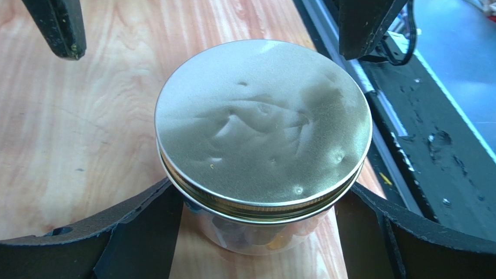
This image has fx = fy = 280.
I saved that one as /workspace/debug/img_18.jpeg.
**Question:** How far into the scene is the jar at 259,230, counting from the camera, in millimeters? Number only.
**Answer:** 100

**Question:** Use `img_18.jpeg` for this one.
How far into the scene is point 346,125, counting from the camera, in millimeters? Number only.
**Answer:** 101

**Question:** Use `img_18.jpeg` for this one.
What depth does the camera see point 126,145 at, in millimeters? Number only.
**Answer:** 166

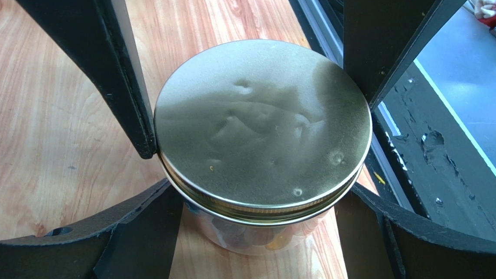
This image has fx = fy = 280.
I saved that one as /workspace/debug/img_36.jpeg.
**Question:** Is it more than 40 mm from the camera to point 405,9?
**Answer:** yep

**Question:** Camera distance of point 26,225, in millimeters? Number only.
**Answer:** 126

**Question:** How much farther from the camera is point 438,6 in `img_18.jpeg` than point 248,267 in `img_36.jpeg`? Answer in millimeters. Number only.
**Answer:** 362

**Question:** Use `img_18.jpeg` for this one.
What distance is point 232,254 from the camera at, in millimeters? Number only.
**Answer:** 148

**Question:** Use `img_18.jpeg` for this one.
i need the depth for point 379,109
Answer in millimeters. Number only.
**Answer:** 264

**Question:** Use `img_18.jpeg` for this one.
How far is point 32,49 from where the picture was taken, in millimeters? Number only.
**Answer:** 185

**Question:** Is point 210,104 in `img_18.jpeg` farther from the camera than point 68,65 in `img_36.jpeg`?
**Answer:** nope

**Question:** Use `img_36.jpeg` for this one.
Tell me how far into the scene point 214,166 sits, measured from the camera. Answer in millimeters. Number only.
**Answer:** 92

